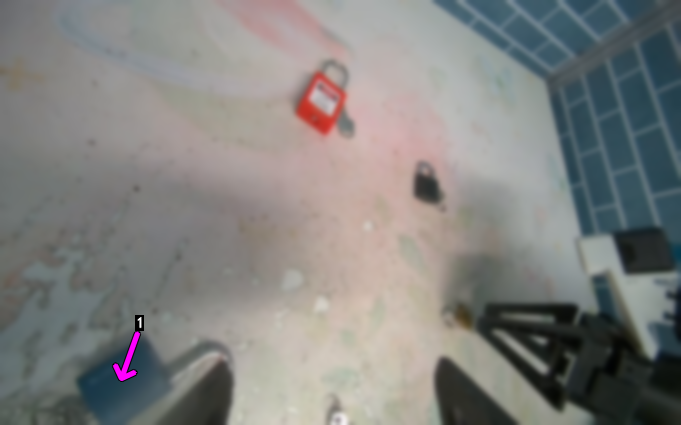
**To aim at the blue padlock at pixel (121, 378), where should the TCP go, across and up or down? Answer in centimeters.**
13 left; 5 down

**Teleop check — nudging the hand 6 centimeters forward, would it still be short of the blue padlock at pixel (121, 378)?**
No.

